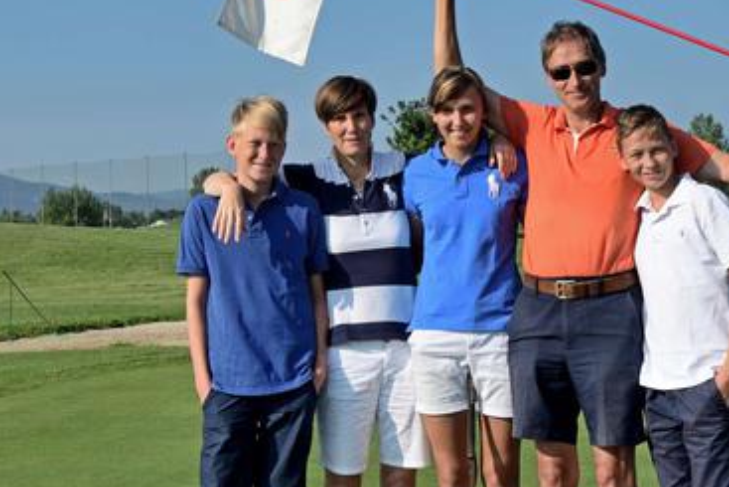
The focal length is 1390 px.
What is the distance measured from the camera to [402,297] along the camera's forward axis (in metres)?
5.02

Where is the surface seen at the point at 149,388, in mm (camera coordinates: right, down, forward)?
(-1887, 1283, 12456)

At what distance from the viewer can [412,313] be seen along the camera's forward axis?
500 centimetres

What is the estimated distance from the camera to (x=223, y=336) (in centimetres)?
489

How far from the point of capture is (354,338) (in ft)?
16.3

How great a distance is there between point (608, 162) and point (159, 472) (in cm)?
440

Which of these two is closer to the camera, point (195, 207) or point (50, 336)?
point (195, 207)

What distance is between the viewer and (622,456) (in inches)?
183

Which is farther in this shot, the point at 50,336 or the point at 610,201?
the point at 50,336

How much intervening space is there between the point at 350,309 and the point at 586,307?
2.84 feet

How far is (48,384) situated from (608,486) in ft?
31.0

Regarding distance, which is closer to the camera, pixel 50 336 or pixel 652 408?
pixel 652 408

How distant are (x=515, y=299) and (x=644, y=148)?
0.75m

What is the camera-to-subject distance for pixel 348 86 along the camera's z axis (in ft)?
16.4

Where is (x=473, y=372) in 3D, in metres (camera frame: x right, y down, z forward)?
(0.38, 0.45, 4.87)

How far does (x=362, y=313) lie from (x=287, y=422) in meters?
0.47

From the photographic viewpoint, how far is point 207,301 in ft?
16.2

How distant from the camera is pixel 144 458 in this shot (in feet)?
28.6

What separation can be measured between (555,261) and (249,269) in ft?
3.48

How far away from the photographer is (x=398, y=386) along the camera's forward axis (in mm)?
5014

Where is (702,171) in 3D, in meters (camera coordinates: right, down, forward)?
(1.15, -0.25, 4.69)
